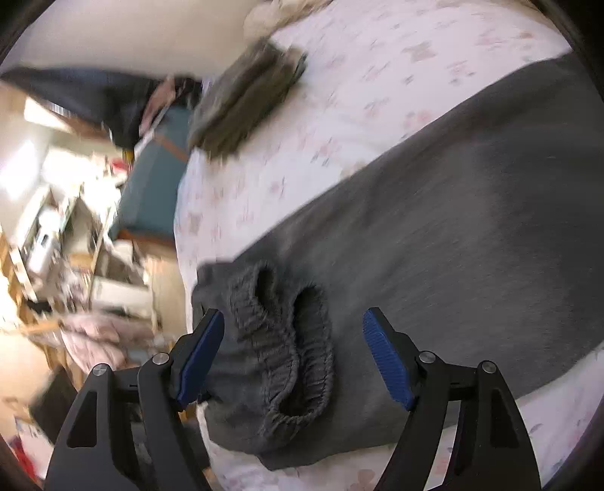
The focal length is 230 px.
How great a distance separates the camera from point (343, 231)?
224 millimetres

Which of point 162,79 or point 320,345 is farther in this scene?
point 162,79

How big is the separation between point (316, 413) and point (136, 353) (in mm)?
1584

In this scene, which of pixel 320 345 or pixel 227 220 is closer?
pixel 320 345

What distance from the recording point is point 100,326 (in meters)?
1.013

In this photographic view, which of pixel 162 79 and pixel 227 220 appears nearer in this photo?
pixel 227 220

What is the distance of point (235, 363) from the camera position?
229mm

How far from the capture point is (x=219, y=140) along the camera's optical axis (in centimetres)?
43.3

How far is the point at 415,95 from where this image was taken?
204mm

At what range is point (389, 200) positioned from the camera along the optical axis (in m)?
0.196

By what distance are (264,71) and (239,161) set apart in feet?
0.667

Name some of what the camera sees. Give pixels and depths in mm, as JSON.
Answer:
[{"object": "white floral bed sheet", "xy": [340, 94], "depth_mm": 301}]

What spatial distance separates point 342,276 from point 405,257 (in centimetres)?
6.4

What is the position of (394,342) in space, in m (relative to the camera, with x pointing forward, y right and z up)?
(0.081, 0.040, -0.036)

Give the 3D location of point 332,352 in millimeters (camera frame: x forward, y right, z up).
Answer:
(200, 36, -93)

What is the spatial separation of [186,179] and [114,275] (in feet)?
7.538

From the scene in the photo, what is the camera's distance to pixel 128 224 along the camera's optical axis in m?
0.483

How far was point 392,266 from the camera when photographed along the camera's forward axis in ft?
0.608
